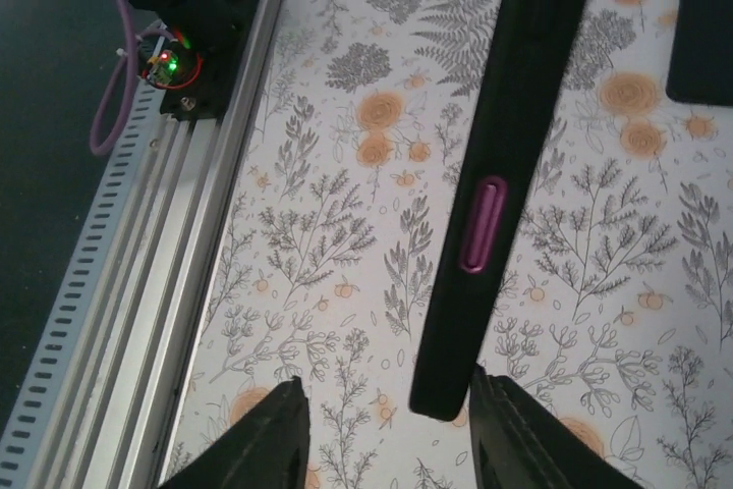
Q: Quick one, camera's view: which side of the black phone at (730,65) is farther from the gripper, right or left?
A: right
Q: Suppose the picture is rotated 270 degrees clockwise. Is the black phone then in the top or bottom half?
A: top
